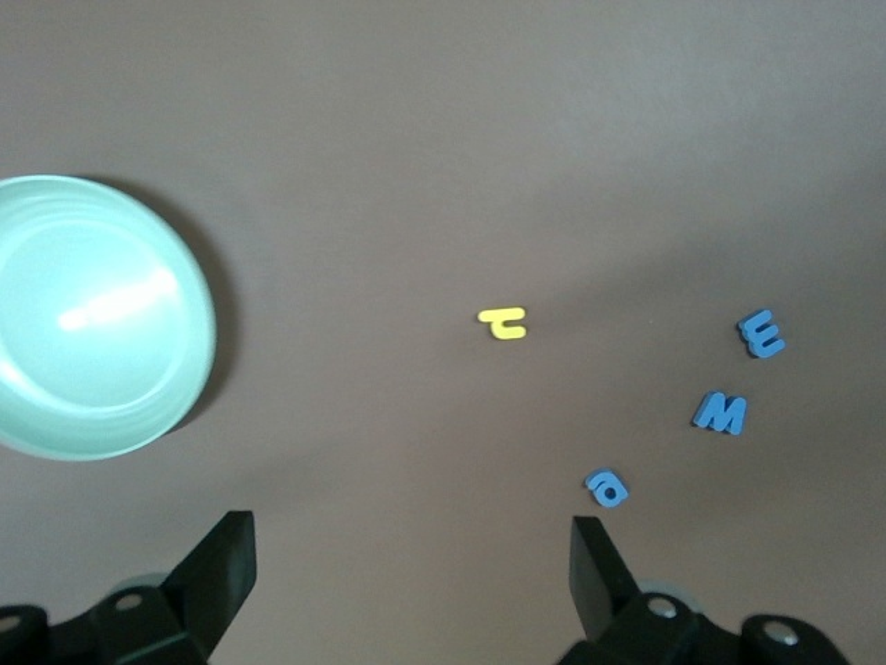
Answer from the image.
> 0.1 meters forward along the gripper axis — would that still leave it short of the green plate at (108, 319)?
Yes.
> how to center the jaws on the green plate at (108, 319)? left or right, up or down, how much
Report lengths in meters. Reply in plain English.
For a straight-on approach to the green plate at (108, 319), shift the end effector 0.237 meters left and 0.056 meters up.
